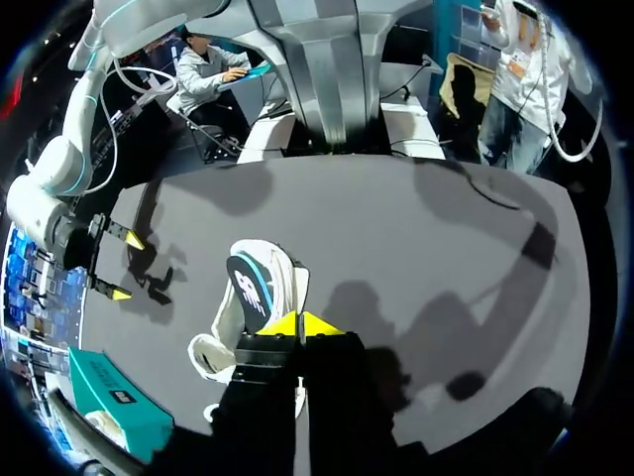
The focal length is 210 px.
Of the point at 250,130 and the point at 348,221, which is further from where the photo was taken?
the point at 250,130

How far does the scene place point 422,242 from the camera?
1.002ft

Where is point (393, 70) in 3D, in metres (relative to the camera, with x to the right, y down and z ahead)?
(0.387, -0.769, 0.683)

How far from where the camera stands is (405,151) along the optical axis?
2.150 ft

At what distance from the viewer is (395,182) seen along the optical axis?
0.361 meters

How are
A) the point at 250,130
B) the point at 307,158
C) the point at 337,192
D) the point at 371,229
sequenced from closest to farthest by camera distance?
the point at 371,229 → the point at 337,192 → the point at 307,158 → the point at 250,130

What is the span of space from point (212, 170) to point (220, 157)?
1399 millimetres

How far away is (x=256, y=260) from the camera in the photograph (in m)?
0.226

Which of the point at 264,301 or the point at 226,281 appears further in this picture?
the point at 226,281

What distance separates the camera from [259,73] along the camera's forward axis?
0.808 m

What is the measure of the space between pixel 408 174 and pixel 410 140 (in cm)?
43.8

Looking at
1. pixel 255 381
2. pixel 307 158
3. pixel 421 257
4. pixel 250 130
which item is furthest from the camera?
pixel 250 130

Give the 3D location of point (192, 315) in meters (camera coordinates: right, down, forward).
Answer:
(-0.222, 0.149, 0.333)

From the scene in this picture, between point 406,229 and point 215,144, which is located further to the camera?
point 215,144

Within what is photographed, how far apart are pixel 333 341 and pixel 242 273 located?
6.67 inches

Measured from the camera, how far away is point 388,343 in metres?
0.256

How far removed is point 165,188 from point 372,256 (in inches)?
23.35

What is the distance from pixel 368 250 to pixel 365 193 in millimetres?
108

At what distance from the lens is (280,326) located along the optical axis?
0.090 m

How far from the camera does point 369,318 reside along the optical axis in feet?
0.912

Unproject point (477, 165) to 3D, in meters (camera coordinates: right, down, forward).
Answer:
(0.378, -0.162, 0.338)

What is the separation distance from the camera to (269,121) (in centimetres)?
89.5

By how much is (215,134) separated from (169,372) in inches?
74.02
